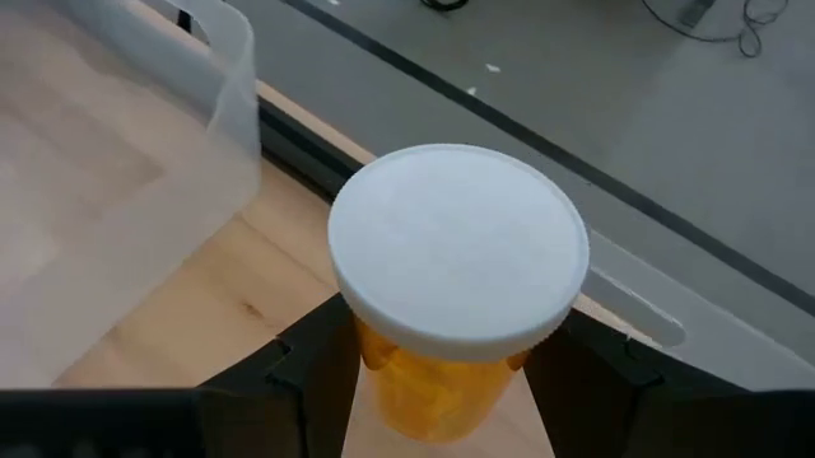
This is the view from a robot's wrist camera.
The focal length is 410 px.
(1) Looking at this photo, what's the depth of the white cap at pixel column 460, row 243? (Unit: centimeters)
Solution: 6.9
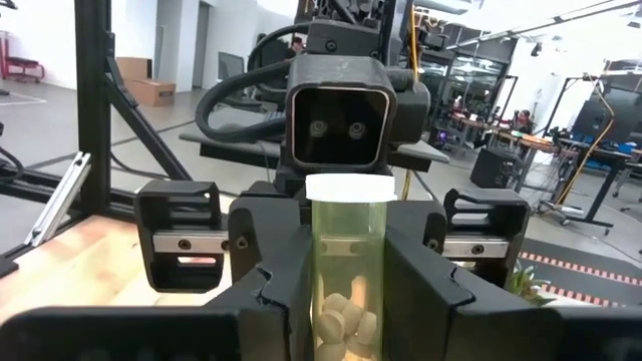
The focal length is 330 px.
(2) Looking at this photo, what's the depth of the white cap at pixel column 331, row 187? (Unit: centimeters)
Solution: 8.6
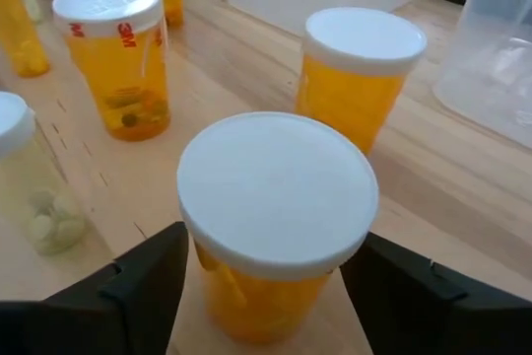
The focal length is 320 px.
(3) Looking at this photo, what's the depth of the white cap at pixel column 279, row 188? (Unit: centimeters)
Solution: 6.8
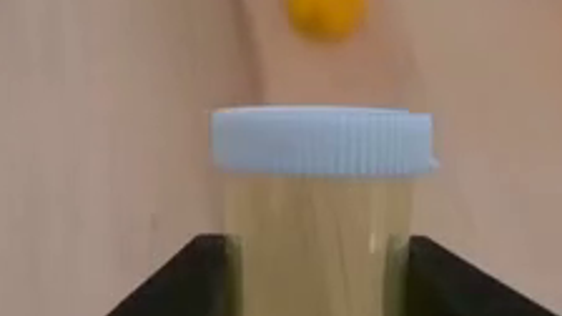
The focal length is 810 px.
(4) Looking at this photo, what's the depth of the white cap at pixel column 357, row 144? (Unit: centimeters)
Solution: 8.5
